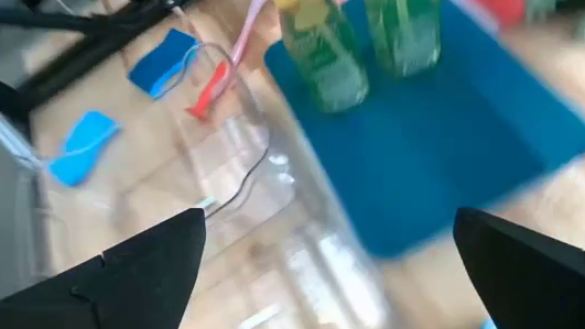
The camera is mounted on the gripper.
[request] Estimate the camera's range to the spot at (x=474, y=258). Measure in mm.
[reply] It's roughly 95 millimeters from the lens.
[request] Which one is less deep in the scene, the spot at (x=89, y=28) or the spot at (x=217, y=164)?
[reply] The spot at (x=217, y=164) is in front.
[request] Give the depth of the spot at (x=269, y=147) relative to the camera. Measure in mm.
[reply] I'd estimate 414 millimeters.
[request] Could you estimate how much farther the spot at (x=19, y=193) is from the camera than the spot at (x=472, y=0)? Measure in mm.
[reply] My estimate is 180 millimeters.
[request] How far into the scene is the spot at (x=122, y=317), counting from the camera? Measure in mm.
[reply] Maybe 66 millimeters.
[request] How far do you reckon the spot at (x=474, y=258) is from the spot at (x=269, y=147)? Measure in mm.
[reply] ~331 millimeters
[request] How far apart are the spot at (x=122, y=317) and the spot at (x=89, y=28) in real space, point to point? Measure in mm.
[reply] Close to 619 millimeters.
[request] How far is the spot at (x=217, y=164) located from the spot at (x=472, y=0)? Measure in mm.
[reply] I get 333 millimeters.
